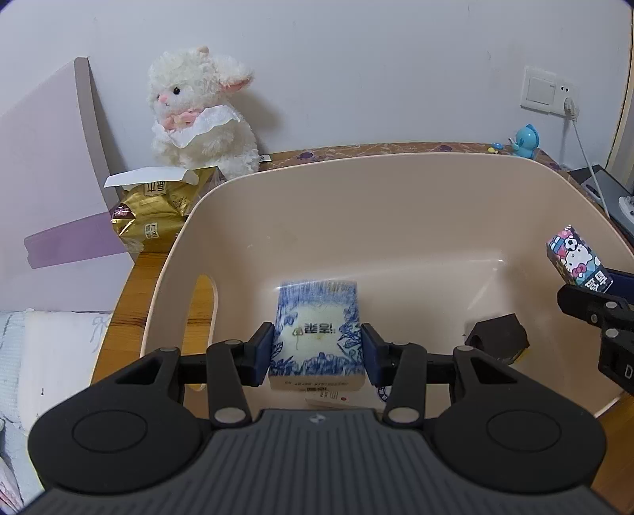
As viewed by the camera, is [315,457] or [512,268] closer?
[315,457]

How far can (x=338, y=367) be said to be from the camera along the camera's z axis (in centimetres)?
12.2

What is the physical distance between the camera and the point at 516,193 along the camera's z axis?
0.217 m

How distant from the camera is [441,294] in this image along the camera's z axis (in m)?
0.254

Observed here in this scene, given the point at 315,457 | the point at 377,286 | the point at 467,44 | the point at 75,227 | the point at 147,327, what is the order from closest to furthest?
the point at 315,457 → the point at 147,327 → the point at 377,286 → the point at 467,44 → the point at 75,227

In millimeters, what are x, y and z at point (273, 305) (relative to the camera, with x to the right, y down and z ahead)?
(-38, 42, 264)

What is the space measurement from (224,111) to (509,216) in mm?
357

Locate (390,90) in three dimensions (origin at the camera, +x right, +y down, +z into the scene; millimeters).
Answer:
(121, -275, 418)

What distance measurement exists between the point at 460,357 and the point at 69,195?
2.020ft

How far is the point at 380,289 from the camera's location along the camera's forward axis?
0.876 ft

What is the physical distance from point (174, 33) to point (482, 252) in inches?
20.46

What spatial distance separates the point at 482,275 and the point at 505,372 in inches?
8.66

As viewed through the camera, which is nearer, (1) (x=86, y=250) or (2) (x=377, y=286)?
(2) (x=377, y=286)

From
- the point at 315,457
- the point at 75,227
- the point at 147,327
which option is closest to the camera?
the point at 315,457

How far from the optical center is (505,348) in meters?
0.179

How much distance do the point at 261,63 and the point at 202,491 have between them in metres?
0.482

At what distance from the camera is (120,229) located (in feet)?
1.017

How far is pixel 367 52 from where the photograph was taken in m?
0.371

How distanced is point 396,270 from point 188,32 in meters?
0.450

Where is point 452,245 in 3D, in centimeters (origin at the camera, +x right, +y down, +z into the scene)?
(13.3, -1.4, 26.7)

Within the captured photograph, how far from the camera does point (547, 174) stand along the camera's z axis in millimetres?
185

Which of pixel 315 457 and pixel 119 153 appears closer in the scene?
pixel 315 457

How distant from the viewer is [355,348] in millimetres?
127
